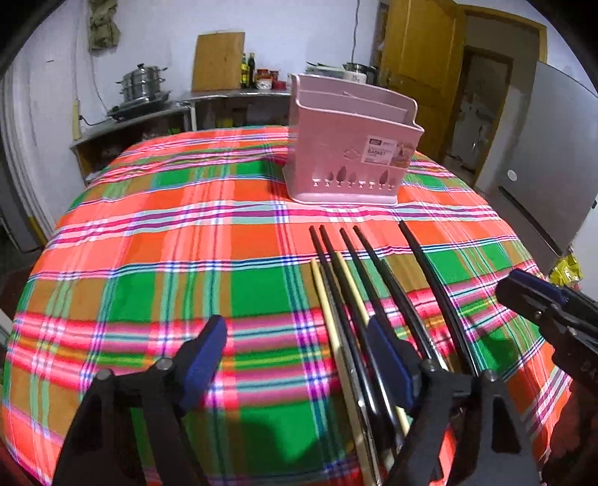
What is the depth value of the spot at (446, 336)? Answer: 15.0 centimetres
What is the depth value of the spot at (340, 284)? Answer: 18.0 centimetres
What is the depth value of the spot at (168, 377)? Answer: 6.3 centimetres
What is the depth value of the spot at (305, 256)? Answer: 19.9 centimetres
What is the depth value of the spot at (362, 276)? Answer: 18.6 centimetres
